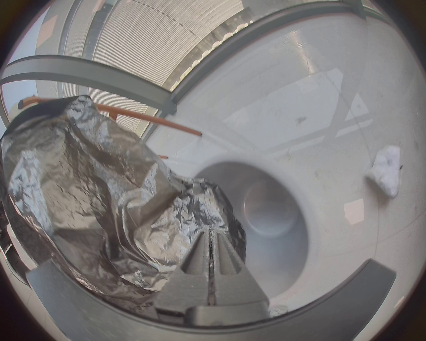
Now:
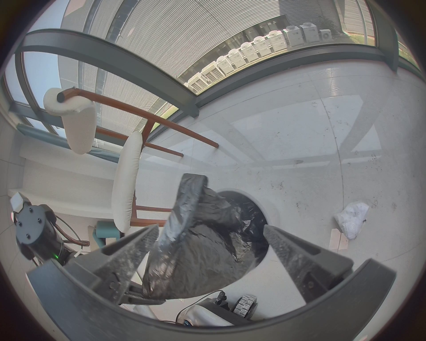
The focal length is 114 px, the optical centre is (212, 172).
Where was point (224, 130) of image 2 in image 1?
[204, 116]
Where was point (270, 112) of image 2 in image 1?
[250, 81]
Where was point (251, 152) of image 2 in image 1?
[240, 128]
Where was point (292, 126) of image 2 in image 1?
[279, 86]
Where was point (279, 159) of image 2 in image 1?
[275, 125]
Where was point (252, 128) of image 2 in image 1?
[235, 102]
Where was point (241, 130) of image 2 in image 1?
[223, 109]
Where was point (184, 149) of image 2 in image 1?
[168, 151]
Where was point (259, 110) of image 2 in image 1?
[237, 83]
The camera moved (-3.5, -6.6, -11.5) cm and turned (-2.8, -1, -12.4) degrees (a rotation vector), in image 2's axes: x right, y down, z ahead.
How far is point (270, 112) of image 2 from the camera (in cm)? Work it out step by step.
Same point in image 1: (250, 81)
Lens distortion: too large to triangulate
Depth ≈ 48.2 cm
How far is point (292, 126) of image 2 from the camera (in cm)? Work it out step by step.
Same point in image 1: (279, 86)
Lens distortion: too large to triangulate
Depth ≈ 40.8 cm
